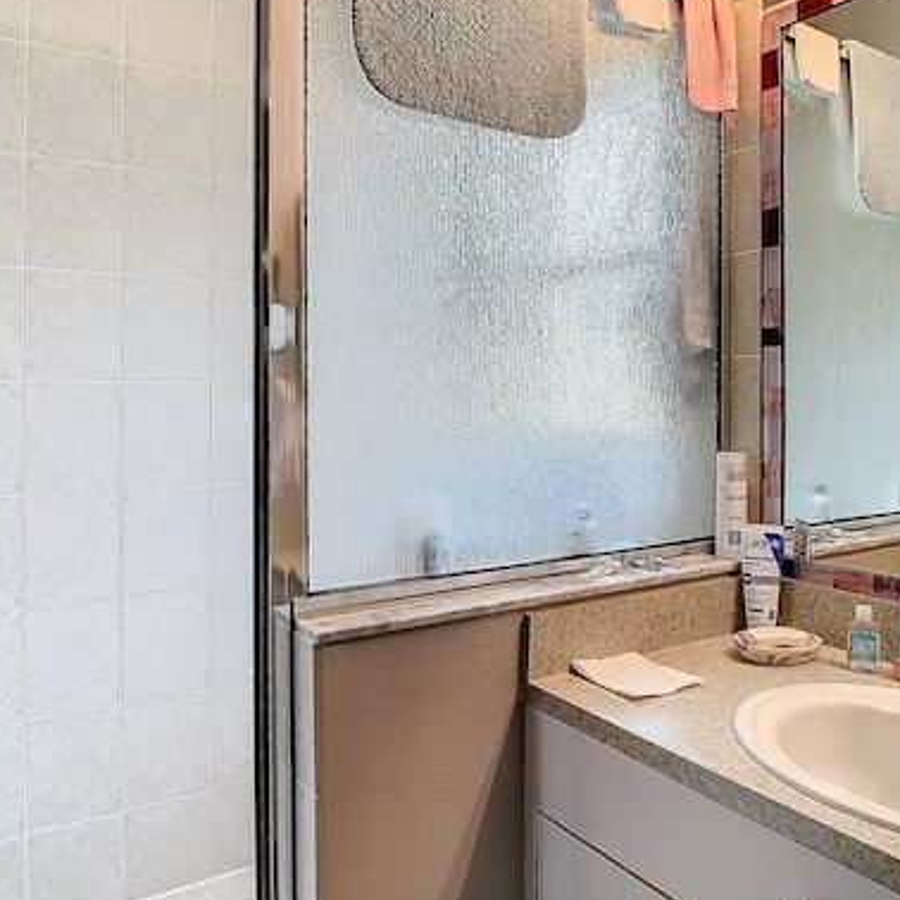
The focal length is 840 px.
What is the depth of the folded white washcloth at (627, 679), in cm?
130.7
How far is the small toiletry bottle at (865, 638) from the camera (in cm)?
134.9
